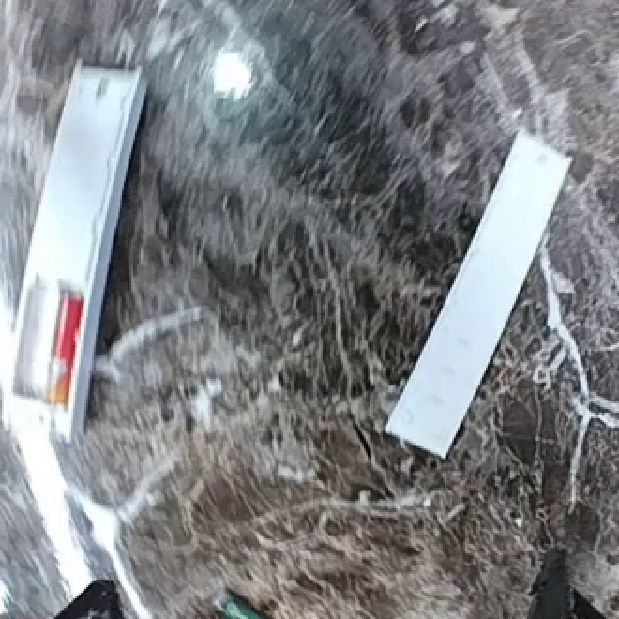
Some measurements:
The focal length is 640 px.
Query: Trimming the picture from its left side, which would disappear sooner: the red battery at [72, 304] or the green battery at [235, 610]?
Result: the red battery
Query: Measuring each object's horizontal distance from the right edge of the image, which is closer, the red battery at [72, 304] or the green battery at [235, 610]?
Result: the green battery
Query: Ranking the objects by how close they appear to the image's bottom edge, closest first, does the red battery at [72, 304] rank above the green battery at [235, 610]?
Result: no
